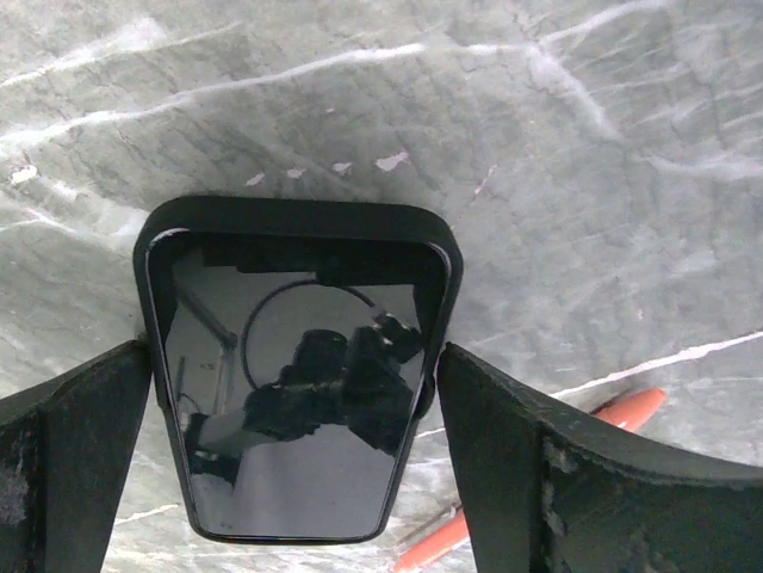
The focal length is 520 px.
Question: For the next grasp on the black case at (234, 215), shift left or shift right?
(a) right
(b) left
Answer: b

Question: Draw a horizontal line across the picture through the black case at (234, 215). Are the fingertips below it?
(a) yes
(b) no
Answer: a

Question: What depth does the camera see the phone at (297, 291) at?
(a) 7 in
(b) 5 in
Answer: b

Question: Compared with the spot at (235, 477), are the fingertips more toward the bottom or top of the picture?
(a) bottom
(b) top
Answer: b

